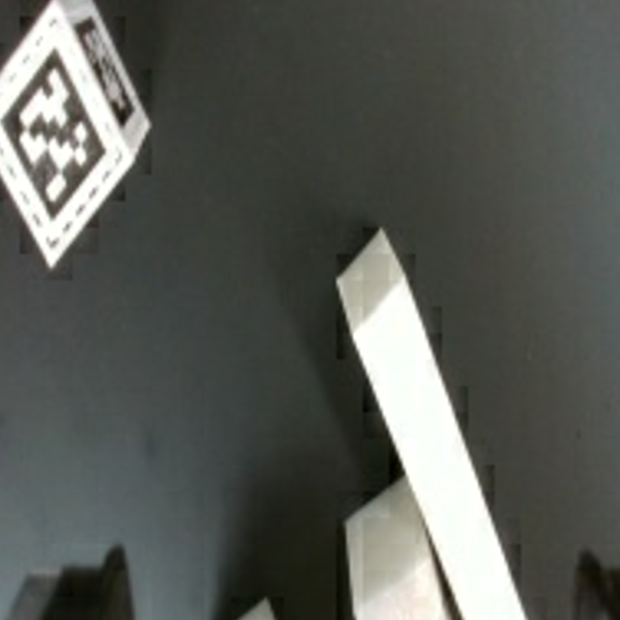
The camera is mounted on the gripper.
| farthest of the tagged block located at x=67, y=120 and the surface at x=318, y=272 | the surface at x=318, y=272 |
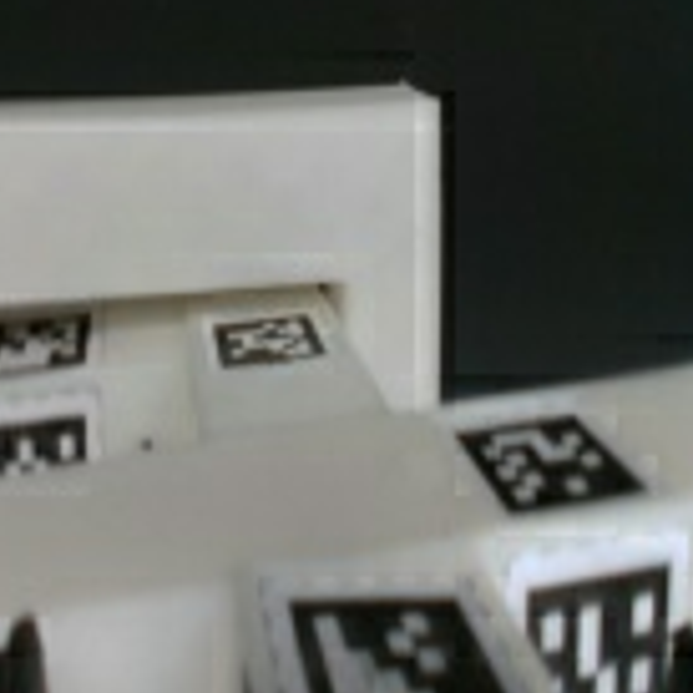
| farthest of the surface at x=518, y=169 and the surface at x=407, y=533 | the surface at x=518, y=169 |
